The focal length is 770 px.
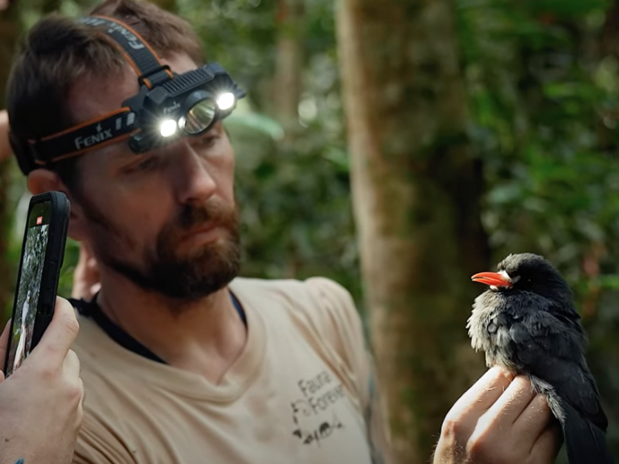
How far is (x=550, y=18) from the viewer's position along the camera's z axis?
3870mm

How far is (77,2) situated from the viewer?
344 centimetres

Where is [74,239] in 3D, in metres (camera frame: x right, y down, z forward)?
(-0.49, 0.02, 1.58)

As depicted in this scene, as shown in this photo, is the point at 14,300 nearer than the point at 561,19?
Yes

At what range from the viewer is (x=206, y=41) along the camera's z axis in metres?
4.45

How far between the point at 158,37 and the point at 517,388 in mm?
970

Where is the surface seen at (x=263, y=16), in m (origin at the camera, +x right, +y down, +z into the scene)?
(-0.28, -1.33, 4.76)

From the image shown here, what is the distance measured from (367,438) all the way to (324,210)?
2.26 meters

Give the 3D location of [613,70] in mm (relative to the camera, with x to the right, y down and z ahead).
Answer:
(2380, -1264, 6103)

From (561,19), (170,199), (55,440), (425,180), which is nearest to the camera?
(55,440)

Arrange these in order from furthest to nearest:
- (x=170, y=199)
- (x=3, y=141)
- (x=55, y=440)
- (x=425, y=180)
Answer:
(x=425, y=180)
(x=3, y=141)
(x=170, y=199)
(x=55, y=440)

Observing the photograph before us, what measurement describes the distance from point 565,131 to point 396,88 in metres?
1.67

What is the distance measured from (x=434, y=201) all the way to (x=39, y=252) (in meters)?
1.45

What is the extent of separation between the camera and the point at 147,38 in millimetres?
1521

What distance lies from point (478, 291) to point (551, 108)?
1.93 metres

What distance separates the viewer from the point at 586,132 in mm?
4075

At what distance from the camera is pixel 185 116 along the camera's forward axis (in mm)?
1384

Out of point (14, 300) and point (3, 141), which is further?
point (3, 141)

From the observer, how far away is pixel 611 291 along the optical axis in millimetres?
3899

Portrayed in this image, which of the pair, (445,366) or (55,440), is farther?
(445,366)

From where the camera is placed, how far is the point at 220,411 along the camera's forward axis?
1438 millimetres

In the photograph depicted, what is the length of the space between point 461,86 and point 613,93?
2.20m

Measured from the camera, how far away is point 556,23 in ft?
15.0
